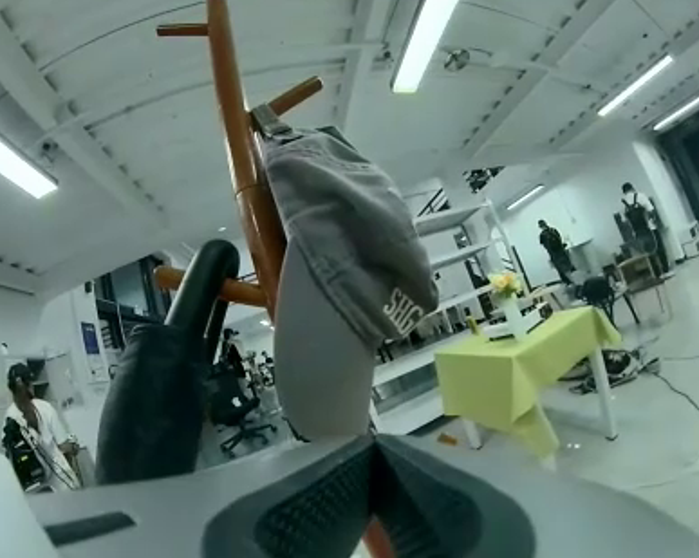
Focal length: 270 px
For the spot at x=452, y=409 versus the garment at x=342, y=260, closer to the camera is the garment at x=342, y=260.
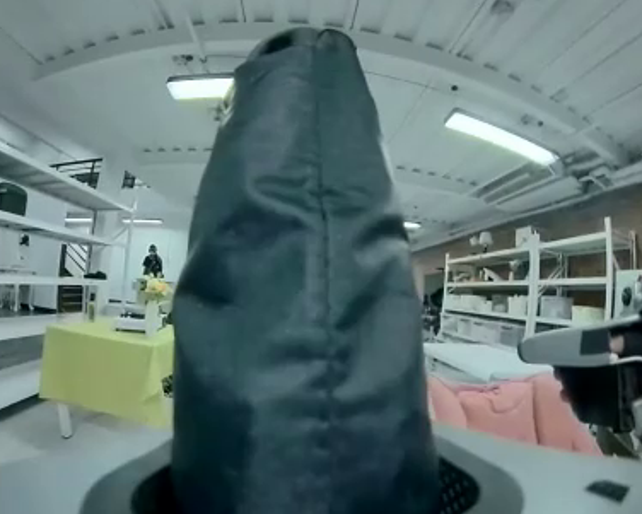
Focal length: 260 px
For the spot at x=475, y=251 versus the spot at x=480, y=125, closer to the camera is the spot at x=480, y=125.
